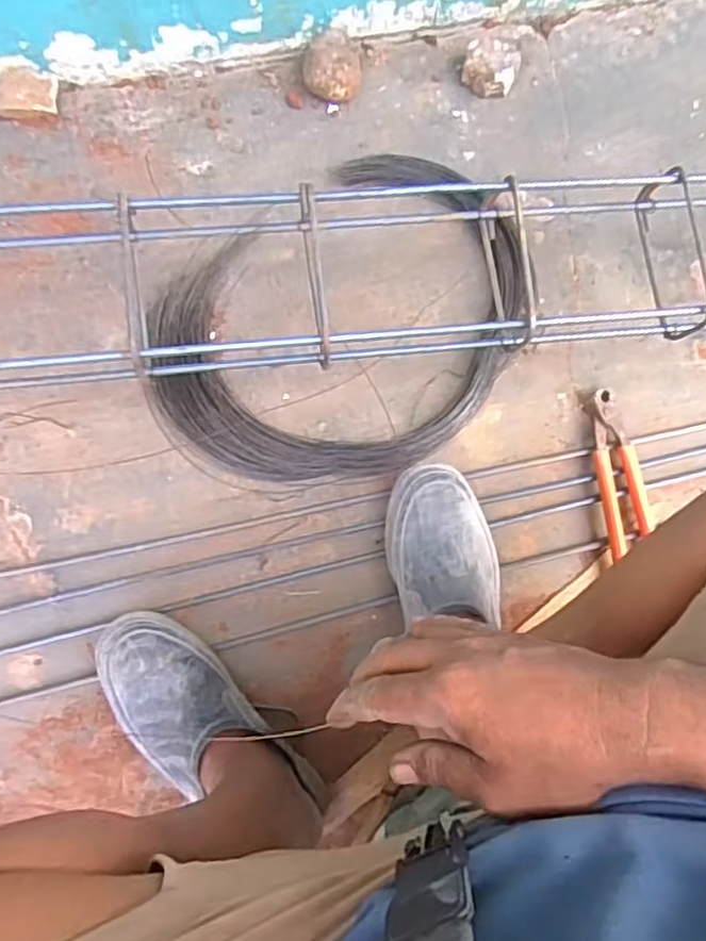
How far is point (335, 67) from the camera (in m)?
0.749
